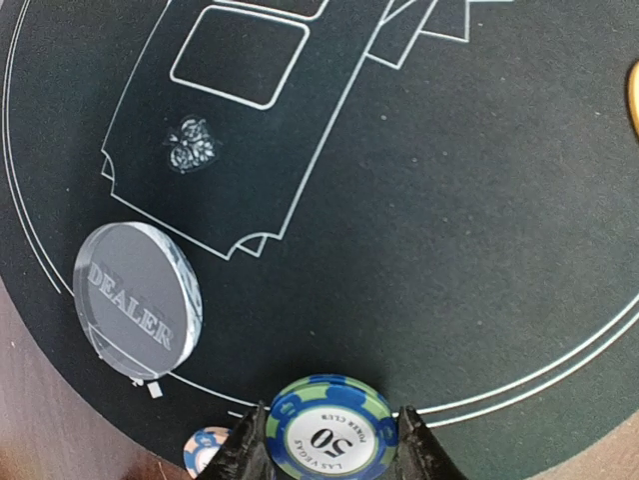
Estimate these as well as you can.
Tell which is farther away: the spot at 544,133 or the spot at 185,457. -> the spot at 185,457
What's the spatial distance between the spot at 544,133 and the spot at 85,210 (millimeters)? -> roughly 176 mm
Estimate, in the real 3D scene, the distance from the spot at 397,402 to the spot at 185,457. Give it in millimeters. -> roughly 92 mm
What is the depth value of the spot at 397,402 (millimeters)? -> roughly 105 mm
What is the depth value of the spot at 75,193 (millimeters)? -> roughly 117 mm
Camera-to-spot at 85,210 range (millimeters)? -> roughly 116 mm
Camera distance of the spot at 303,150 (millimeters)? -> roughly 101 mm
